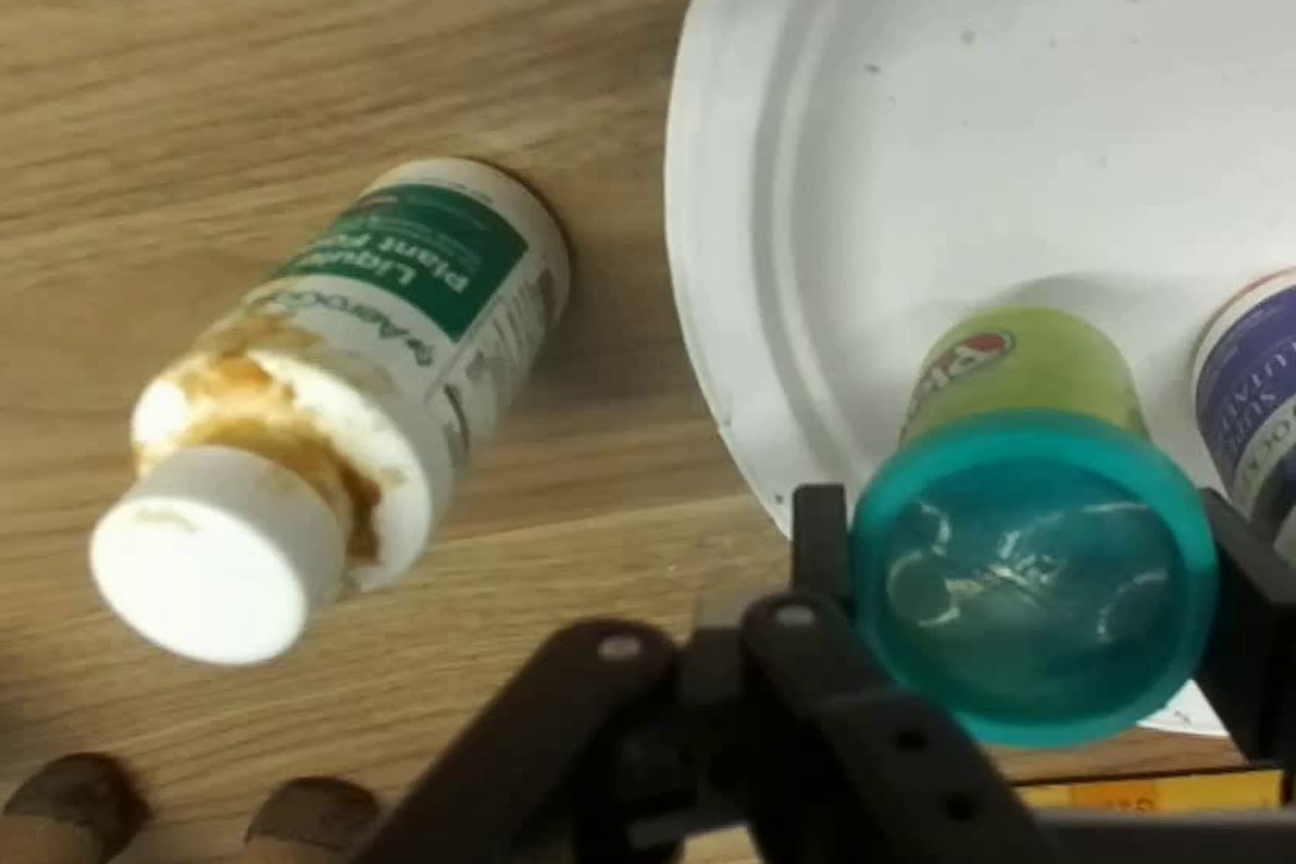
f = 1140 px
In three-dimensional space, how far apart are the white plant food bottle at (406, 283) and the green tub at (1030, 378)? Round it.
0.09 m
Does the white plant food bottle at (406, 283) surpass 0.02 m in width? Write 1 for yes and 0 for no.
1
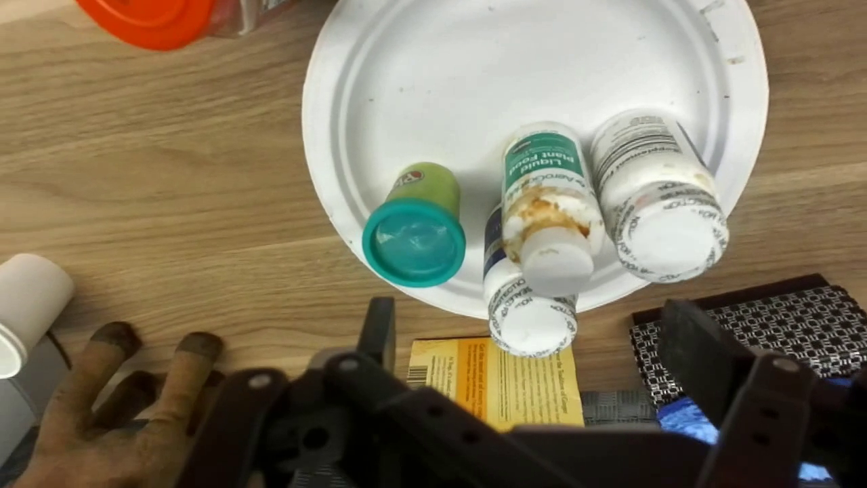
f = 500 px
Does the teal lid at (415, 242) surpass 0.02 m in width? Write 1 for yes and 0 for no.
1
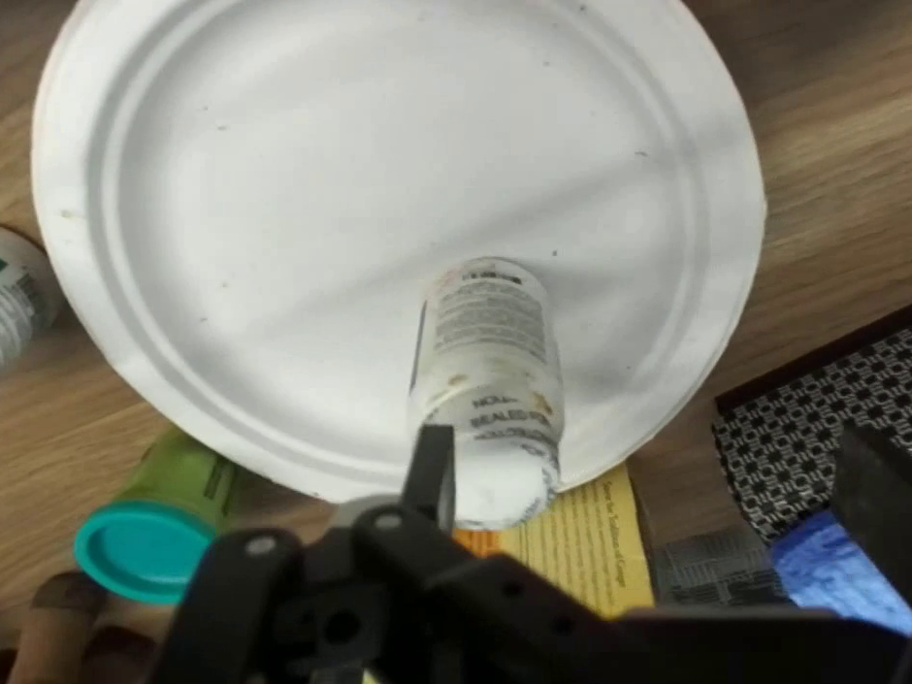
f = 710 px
Does the white bottle at (490, 387) surpass 0.023 m in width? Write 1 for yes and 0 for no.
1
